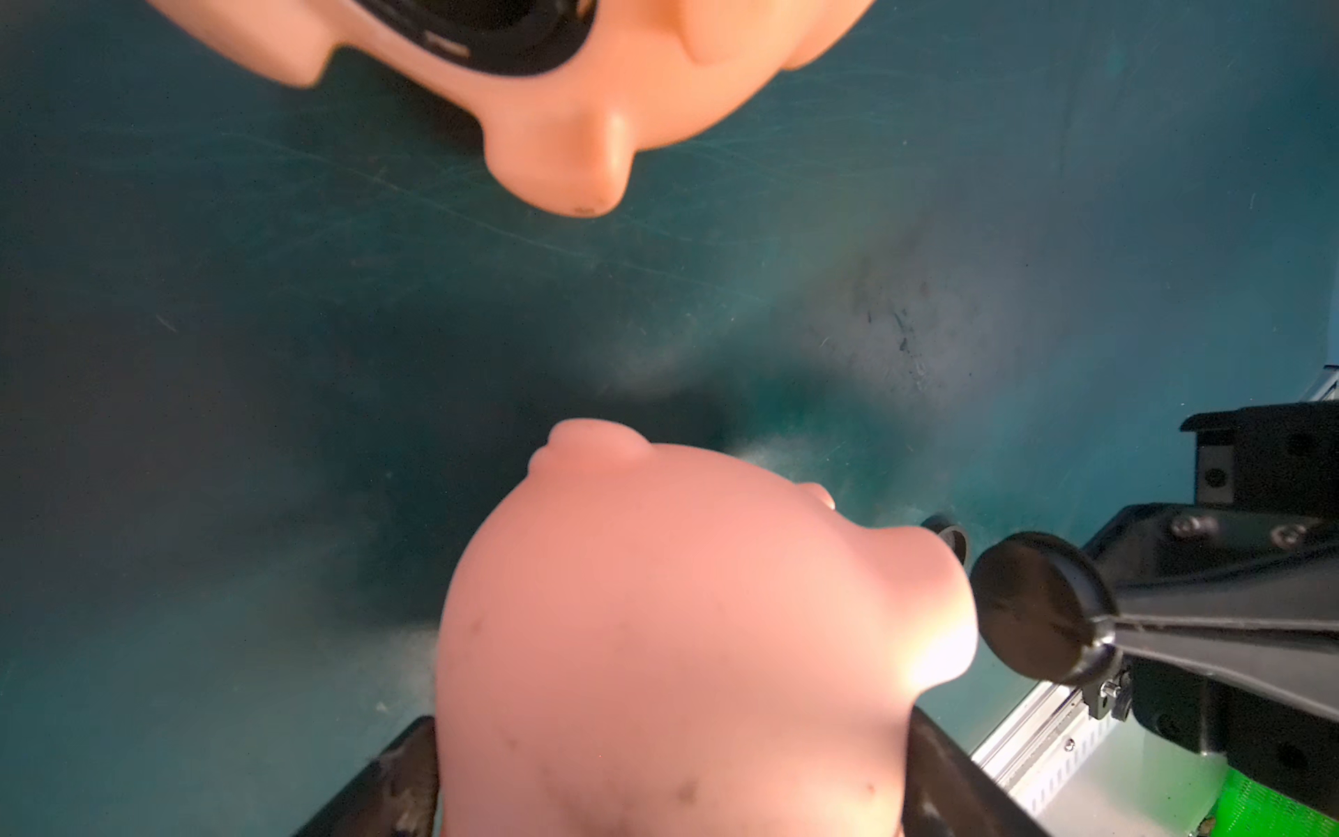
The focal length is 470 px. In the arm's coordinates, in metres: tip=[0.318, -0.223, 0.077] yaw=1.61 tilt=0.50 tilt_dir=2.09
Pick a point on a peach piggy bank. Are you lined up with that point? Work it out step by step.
Peach piggy bank: pixel (694, 646)
Where the gripper would land: (578, 557)
Offset right in the image ≈ -0.003 m
Offset up in the image ≈ 0.026 m, ignoring height (the point only appears below the landing spot because of the viewpoint)
Image right, in the arm's axes = (cos(yaw), sin(yaw)) = (cos(1.61), sin(1.61)) = (-0.039, 0.999)
Image up, in the arm's axes = (-sin(yaw), cos(yaw)) = (-0.999, -0.039)
Move = offset right × image right + offset up × image up = -0.003 × (-0.039, 0.999) + 0.026 × (-0.999, -0.039) = (-0.026, -0.004) m
Goal = tip + move = (0.318, -0.223) + (-0.026, -0.004) = (0.292, -0.227) m
Distance to move = √((-0.026)² + (-0.004)²) = 0.026 m
Lined up (within 0.02 m)? 0.026 ≥ 0.02, so no
